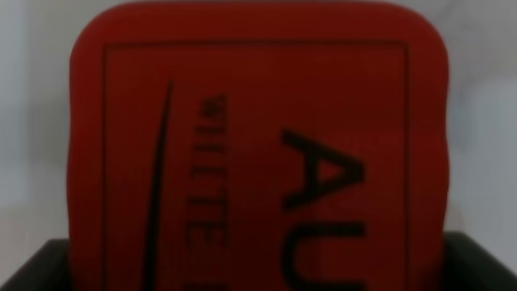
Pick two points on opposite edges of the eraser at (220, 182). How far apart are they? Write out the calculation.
True size ≈ 5.2 cm
Endpoints: (68, 182), (447, 182)
Size in the image = 447 - 68 = 379 px
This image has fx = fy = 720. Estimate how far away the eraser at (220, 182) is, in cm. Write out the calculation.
Distance = focal length × true size / size in the image = 720 × 5.2 / 379 = 9.9 cm
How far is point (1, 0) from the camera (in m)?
0.128
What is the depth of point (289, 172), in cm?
9.9
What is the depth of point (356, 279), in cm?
9.8
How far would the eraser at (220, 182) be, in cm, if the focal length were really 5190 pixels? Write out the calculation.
Distance = focal length × true size / size in the image = 5190 × 5.2 / 379 = 71.2 cm
